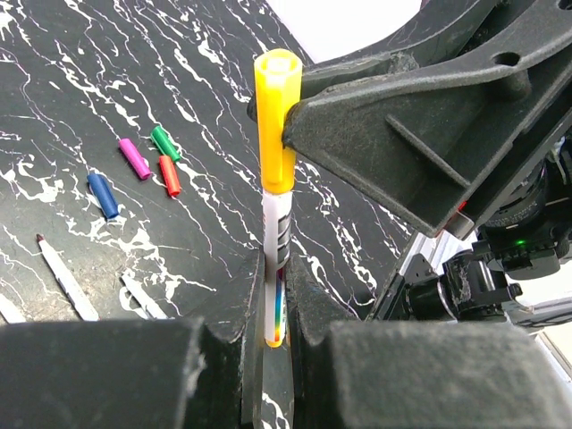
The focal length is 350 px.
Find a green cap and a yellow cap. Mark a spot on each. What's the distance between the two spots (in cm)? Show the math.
Green cap: at (159, 138), depth ≈ 36.7 cm
Yellow cap: at (279, 66), depth ≈ 9.0 cm
Gap in the image plane ≈ 13.3 cm
Depth gap = 36.7 - 9.0 = 27.7 cm
Straight-line distance = sqrt(gap in the image plane^2 + depth gap^2) = sqrt(13.3^2 + 27.7^2) = 30.7 cm
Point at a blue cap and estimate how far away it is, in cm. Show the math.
Pixel: (98, 183)
Edge pixels: (93, 174), (115, 218)
Apparent size = sqrt((115 - 93)^2 + (218 - 174)^2) = 49 px
True size ≈ 4.4 cm
Depth = focal length * true size / apparent size = 350 * 4.4 / 49 = 31.4 cm
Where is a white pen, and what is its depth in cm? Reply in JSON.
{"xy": [64, 276], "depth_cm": 26.3}
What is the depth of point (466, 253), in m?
0.432
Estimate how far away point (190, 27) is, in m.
0.490
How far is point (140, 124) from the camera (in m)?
0.371
